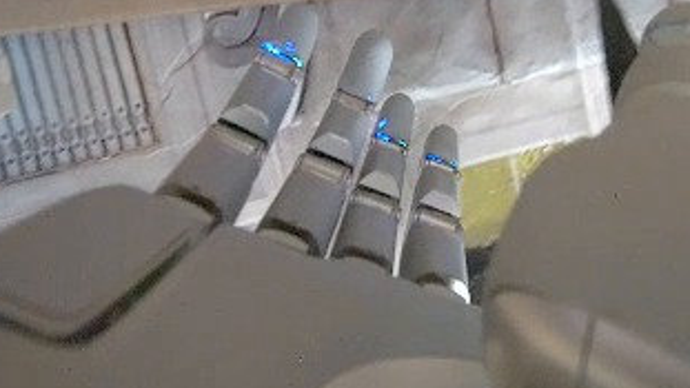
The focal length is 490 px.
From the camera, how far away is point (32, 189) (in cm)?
44.9

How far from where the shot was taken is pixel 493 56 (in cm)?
43.3

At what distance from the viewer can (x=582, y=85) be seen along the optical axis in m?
0.44

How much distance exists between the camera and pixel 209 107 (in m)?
0.44

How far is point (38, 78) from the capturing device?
0.44 m

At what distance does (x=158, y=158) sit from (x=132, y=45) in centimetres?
8.9

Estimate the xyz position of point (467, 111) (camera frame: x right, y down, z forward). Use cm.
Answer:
(11.4, -7.0, 43.8)

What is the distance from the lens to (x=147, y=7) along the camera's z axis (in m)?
0.38

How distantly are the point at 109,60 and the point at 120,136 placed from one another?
5.8 centimetres

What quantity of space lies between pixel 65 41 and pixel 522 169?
0.40 meters

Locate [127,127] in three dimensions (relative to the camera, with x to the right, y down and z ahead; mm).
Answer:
(-177, -54, 443)

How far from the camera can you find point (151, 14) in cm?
39.6

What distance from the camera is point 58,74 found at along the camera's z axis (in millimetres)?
436

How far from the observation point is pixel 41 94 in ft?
1.44

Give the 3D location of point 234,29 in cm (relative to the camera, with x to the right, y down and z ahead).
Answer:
(-9.3, -13.2, 43.5)
